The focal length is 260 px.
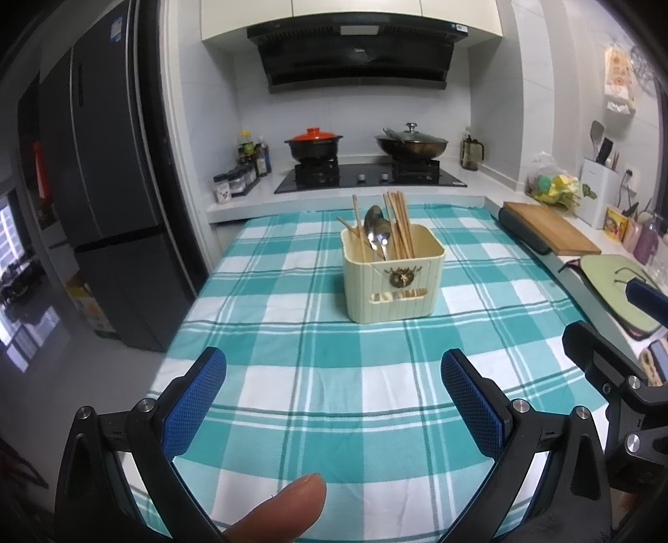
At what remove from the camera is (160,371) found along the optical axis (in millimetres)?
360

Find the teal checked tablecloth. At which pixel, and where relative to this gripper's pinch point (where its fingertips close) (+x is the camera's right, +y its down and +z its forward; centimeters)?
[317, 376], offset (-2.0, 11.0, 22.5)

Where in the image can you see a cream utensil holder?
(393, 280)

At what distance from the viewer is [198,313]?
482 millimetres

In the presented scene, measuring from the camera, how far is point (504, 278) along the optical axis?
49.2cm

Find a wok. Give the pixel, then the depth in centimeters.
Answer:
[411,142], 85.3 centimeters

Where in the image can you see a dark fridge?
(113,188)

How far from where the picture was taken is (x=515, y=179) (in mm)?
832

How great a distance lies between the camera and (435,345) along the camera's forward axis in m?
0.379

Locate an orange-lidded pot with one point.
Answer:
(314, 144)

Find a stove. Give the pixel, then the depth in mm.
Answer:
(370,178), 984 mm

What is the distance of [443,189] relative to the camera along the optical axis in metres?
0.838

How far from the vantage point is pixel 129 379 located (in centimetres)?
112.4

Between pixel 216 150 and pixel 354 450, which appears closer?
pixel 354 450

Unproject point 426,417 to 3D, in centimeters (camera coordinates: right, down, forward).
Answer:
(12.3, 18.2, 28.3)

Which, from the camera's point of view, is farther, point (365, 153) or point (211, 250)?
point (365, 153)

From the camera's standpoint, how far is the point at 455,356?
0.315 feet

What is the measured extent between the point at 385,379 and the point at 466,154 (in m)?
1.272

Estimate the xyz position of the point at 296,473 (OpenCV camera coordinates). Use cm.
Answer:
(-4.2, 23.0, 23.7)

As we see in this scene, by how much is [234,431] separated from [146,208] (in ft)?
2.893

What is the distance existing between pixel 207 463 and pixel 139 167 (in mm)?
931

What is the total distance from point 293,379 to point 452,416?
0.754ft
